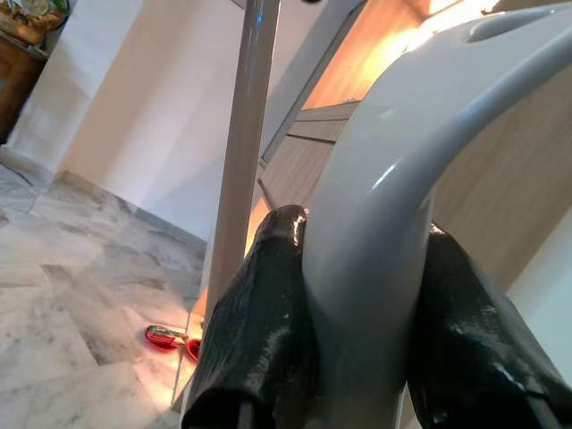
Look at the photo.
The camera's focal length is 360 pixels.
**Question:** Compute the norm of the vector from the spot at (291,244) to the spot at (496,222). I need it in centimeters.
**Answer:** Around 93.5 centimetres.

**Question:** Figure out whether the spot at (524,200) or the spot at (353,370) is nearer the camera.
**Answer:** The spot at (353,370).

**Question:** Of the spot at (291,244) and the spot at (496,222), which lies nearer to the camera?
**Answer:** The spot at (291,244).

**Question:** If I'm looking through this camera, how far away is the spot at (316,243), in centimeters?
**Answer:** Around 6.0 centimetres.

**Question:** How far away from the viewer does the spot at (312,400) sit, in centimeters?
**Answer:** Around 6.5 centimetres.

